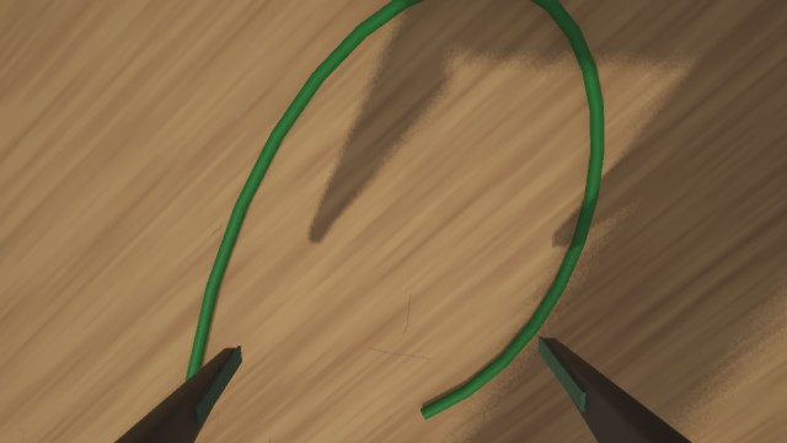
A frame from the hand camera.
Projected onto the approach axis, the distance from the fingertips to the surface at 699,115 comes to 39 millimetres.
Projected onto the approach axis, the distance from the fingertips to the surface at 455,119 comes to 45 millimetres.
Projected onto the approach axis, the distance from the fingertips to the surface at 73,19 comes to 54 millimetres.
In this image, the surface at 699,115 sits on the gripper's right.
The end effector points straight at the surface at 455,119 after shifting 25 millimetres right and 70 millimetres up.
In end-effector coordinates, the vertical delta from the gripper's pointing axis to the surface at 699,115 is 71 millimetres up.
